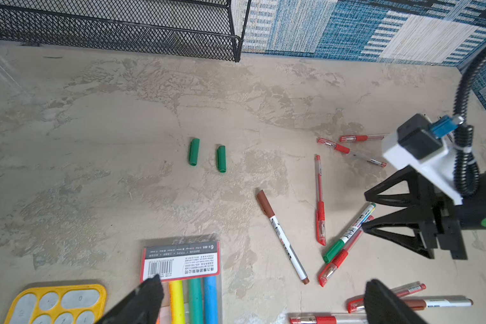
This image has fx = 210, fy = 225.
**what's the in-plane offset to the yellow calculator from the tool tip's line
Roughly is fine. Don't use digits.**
Left: nine inches; down: five inches.

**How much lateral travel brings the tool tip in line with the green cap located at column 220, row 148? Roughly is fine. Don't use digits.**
Left: three inches.

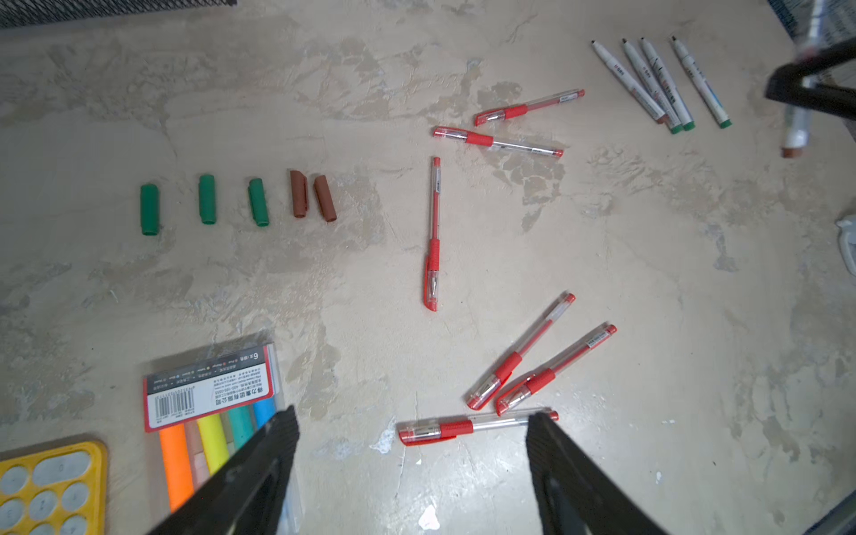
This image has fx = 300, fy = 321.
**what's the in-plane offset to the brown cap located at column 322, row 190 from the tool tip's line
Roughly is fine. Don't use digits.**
Left: three inches; up: one inch.

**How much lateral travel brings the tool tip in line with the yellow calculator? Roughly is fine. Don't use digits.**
Left: nine inches.

